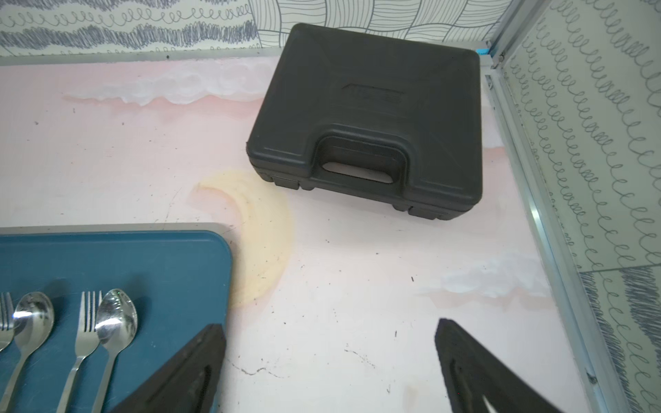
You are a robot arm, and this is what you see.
Check the distance from my fingertips to the spoon seen at (115, 313).
(A) 96 mm
(B) 153 mm
(C) 242 mm
C
How far forward, along the gripper's axis, is the white-handled fork seen at (86, 337) from the tips of the jaws?
(A) 81 mm
(B) 50 mm
A
Should you shift left or right to be lined up with the white-handled fork seen at (86, 337)?
(A) left
(B) right
A
Measured only along the gripper's pointing direction, how far away from the fingertips is the blue tray seen at (170, 268)?
(A) 130 mm
(B) 87 mm
A
Which side would I find the blue tray seen at (170, 268) on relative to my fingers, left or right?
(A) right
(B) left
B
